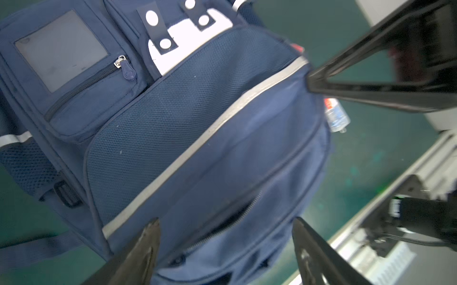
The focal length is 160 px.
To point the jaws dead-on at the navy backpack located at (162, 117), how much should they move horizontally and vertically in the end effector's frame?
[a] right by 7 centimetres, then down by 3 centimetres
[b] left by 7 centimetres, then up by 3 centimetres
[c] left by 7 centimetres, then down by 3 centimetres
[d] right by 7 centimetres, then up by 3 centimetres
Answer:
[b] left by 7 centimetres, then up by 3 centimetres
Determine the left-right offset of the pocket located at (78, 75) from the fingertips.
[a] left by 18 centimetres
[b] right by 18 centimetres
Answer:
[a] left by 18 centimetres
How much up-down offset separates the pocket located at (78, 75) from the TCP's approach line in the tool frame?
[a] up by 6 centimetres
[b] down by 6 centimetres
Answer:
[a] up by 6 centimetres
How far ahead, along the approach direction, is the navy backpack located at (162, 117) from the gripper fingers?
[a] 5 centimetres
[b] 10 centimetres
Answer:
[b] 10 centimetres
